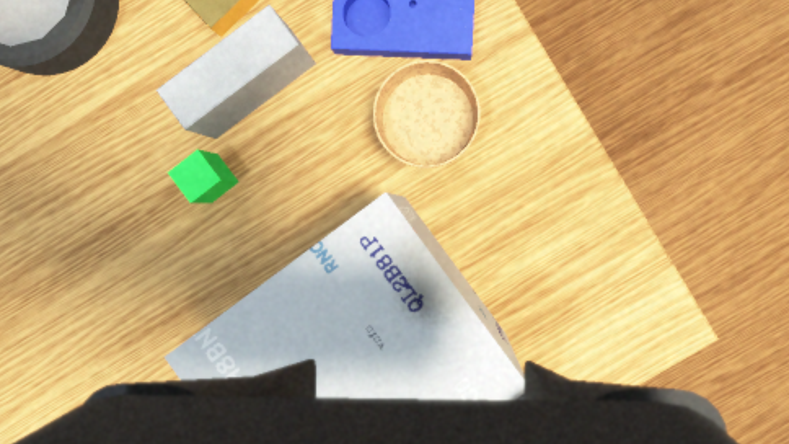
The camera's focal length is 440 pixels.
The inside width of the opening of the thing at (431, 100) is 5.5 cm.
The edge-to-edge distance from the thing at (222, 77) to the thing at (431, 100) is 4.5 cm.
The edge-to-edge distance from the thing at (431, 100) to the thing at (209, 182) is 8.8 cm.
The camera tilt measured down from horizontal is 83 deg.
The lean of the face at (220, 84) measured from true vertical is 90 deg.
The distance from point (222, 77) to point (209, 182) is 5.6 cm.
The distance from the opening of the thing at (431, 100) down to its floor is 1.6 cm.
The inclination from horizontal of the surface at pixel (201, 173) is 1 deg.
